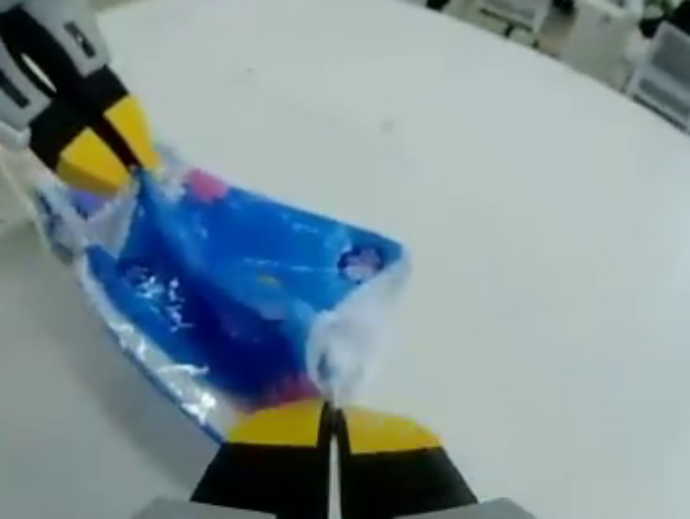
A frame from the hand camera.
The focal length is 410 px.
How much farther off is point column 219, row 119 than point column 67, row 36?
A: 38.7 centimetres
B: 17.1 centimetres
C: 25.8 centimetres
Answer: C
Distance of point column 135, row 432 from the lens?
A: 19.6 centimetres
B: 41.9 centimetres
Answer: A
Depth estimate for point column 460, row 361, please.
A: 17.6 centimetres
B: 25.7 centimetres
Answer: B
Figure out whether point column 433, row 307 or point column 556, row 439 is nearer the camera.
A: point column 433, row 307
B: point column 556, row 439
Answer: B
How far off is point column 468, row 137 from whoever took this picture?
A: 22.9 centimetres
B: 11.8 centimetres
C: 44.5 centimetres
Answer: C
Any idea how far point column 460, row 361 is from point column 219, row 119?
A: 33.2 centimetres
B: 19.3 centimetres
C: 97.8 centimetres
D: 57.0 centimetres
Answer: A
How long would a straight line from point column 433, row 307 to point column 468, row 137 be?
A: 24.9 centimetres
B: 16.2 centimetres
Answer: A
